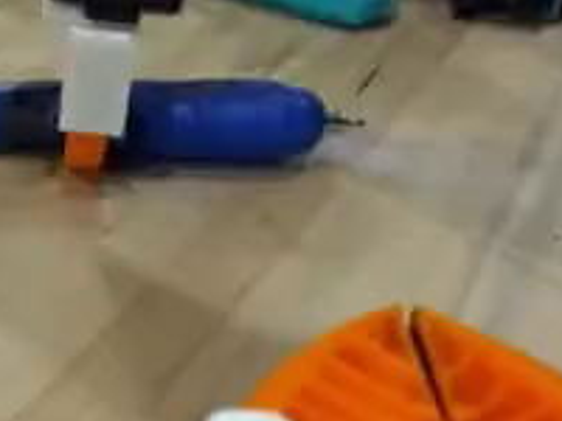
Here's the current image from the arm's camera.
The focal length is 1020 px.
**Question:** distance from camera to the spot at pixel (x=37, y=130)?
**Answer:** Roughly 56.3 centimetres

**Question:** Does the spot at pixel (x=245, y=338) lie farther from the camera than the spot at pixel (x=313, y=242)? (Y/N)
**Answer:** N

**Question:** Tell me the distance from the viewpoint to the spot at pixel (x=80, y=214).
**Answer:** Roughly 52.2 centimetres

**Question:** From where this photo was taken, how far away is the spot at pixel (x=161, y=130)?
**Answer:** Roughly 56.0 centimetres

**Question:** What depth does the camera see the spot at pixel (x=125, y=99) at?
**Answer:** Roughly 50.3 centimetres

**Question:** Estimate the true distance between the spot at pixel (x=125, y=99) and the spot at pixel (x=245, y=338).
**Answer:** Roughly 13.7 centimetres

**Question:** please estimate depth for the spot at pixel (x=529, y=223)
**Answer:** Roughly 57.0 centimetres

